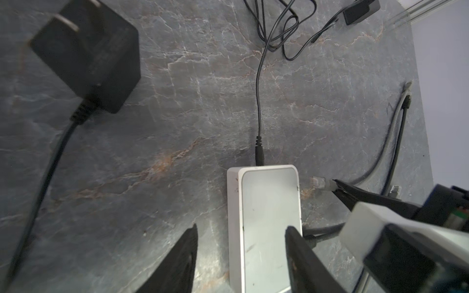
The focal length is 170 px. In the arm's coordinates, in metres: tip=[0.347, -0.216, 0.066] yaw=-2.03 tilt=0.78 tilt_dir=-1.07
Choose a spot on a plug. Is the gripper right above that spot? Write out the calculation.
Plug: pixel (85, 44)
Where the gripper would land: (204, 217)
Error right in the picture ≈ -0.074 m
Error up in the picture ≈ 0.087 m
Picture right, in the arm's axes = (cos(yaw), sin(yaw)) = (cos(-2.03), sin(-2.03)) = (-0.443, -0.896)
Picture up, in the arm's axes = (-sin(yaw), cos(yaw)) = (0.896, -0.443)
Move = error right × picture right + error up × picture up = -0.074 × (-0.443, -0.896) + 0.087 × (0.896, -0.443) = (0.111, 0.028) m
New position = tip + move = (0.347, -0.216) + (0.111, 0.028) = (0.458, -0.188) m
Length of the move = √(0.111² + 0.028²) = 0.114 m
Lined up (within 0.02 m)? 0.114 ≥ 0.02, so no
